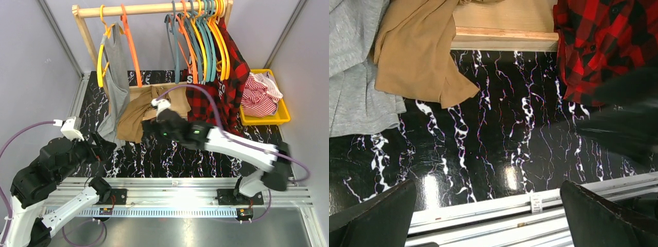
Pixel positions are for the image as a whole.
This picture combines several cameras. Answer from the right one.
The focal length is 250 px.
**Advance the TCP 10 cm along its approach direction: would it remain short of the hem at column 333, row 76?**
Yep.

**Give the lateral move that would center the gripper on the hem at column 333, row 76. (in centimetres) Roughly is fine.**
24 left

